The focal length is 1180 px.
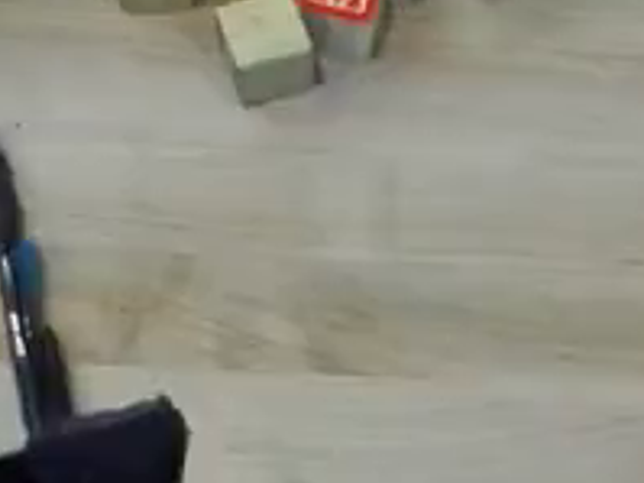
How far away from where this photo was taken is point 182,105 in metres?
0.487

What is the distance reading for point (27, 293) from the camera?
446mm

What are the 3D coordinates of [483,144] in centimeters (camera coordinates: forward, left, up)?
(48.0, -6.6, 3.9)

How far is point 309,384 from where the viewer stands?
43.9cm

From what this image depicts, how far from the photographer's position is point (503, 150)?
1.571 feet

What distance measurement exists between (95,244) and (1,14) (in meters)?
0.110

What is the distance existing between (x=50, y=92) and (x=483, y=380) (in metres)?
0.206

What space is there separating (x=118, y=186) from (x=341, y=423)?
12.8 centimetres

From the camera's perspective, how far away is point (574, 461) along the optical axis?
42.6cm

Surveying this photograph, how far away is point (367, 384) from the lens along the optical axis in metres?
0.439

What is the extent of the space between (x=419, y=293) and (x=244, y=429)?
8.4 centimetres

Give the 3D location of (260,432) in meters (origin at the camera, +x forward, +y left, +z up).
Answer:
(0.432, 0.022, -0.070)

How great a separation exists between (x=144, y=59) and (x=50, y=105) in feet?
0.135

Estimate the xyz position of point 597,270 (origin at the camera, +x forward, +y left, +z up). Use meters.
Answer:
(0.457, -0.108, -0.011)

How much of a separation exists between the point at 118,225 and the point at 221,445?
9.6cm

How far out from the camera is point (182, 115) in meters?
0.484

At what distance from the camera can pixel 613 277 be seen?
456mm

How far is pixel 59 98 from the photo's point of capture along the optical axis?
1.599 feet
